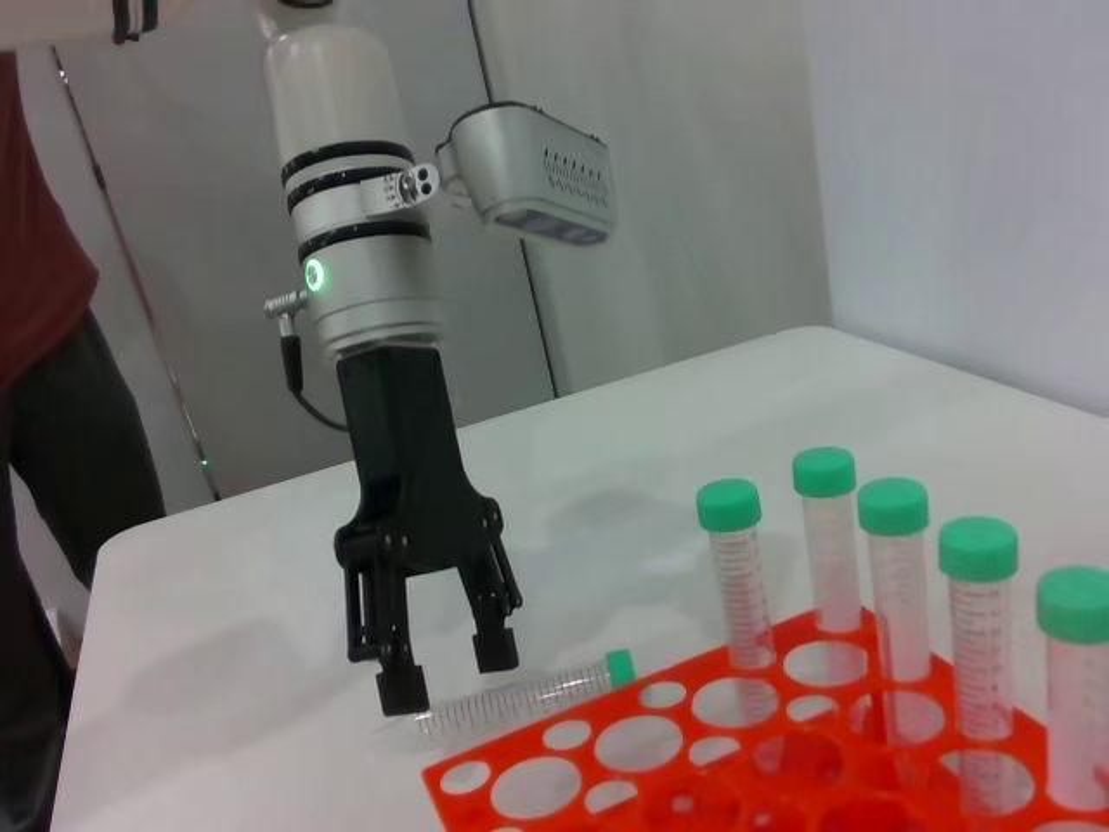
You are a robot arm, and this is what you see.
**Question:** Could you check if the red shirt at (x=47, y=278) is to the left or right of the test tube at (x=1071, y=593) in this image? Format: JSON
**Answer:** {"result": "left"}

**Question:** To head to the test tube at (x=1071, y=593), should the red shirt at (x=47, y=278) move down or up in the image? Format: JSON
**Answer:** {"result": "down"}

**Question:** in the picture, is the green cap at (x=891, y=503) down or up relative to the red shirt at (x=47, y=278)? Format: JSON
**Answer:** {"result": "down"}

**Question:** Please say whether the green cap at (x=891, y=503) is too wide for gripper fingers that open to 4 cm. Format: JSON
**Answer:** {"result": false}

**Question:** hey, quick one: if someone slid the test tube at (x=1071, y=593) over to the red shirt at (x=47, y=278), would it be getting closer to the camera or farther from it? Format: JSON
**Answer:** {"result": "farther"}

